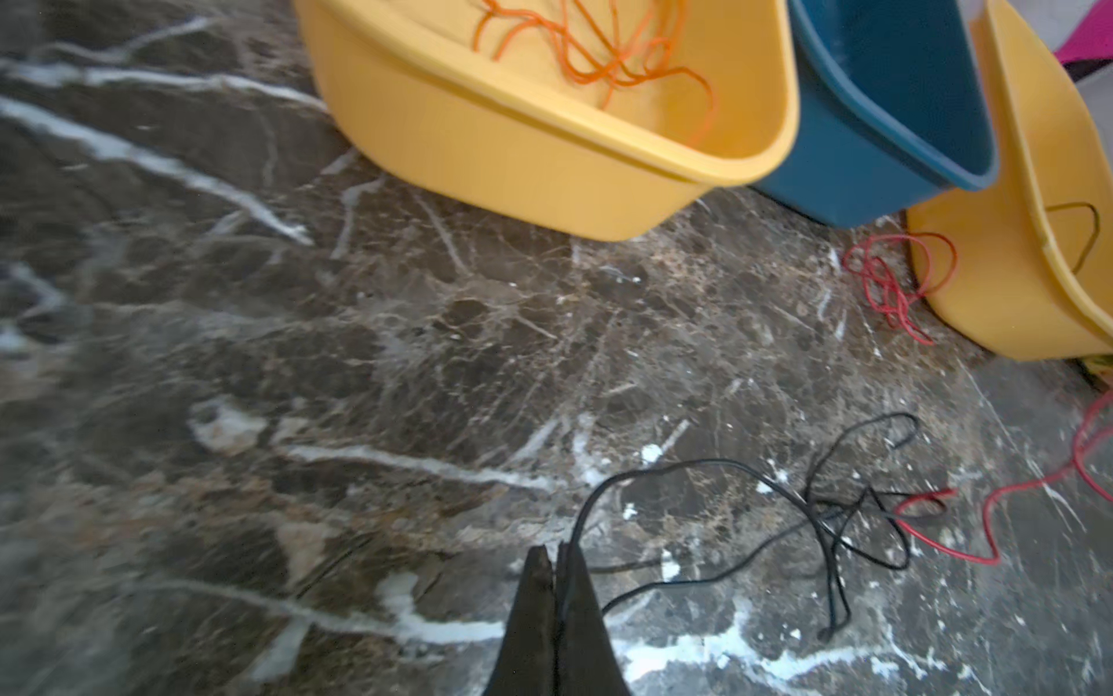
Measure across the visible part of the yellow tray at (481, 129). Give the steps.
Actual size ≈ 14.7 cm
Edge pixels: (335, 120), (798, 120)
Size in the image = 798 - 335 = 463 px
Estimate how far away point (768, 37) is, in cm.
14.3
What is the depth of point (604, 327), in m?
0.161
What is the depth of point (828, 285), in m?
0.232
